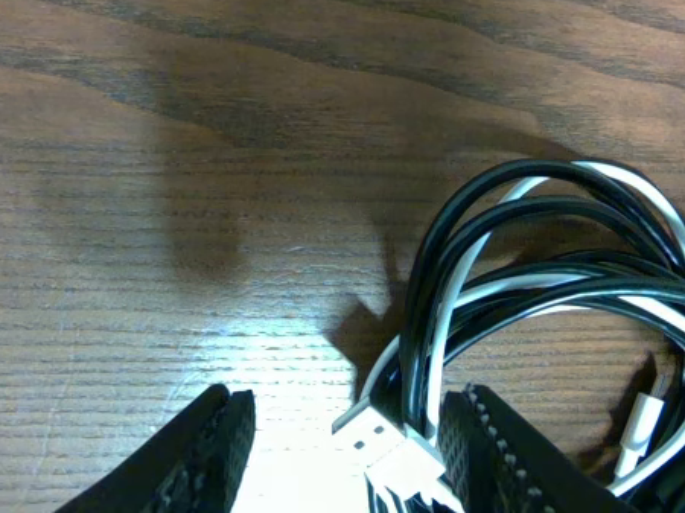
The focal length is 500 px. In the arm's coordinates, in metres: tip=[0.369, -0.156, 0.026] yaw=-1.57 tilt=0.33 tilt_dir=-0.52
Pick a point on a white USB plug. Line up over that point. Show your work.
White USB plug: pixel (375, 434)
Where the gripper would land: (324, 345)
Error right in the picture ≈ 0.010 m
Error up in the picture ≈ -0.013 m
Picture right, in the arm's axes = (cos(yaw), sin(yaw)) = (cos(-1.57), sin(-1.57)) = (0.001, -1.000)
Picture up, in the arm's axes = (-sin(yaw), cos(yaw)) = (1.000, 0.001)
Move = error right * picture right + error up * picture up = 0.010 * (0.001, -1.000) + (-0.013) * (1.000, 0.001) = (-0.013, -0.010) m
Goal = tip + move = (0.369, -0.156) + (-0.013, -0.010) = (0.356, -0.166) m
Distance to move = sqrt((-0.013)^2 + (-0.010)^2) = 0.016 m
Already lined up (within 0.02 m)? 0.016 < 0.02, so yes
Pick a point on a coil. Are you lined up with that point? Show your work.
Coil: pixel (576, 293)
Where the gripper would land: (324, 345)
Error right in the picture ≈ 0.059 m
Error up in the picture ≈ 0.018 m
Picture right, in the arm's axes = (cos(yaw), sin(yaw)) = (cos(-1.57), sin(-1.57)) = (0.001, -1.000)
Picture up, in the arm's axes = (-sin(yaw), cos(yaw)) = (1.000, 0.001)
Move = error right * picture right + error up * picture up = 0.059 * (0.001, -1.000) + 0.018 * (1.000, 0.001) = (0.018, -0.059) m
Goal = tip + move = (0.369, -0.156) + (0.018, -0.059) = (0.387, -0.215) m
Distance to move = sqrt(0.018^2 + (-0.059)^2) = 0.062 m
Lined up (within 0.02 m)? 0.062 >= 0.02, so no
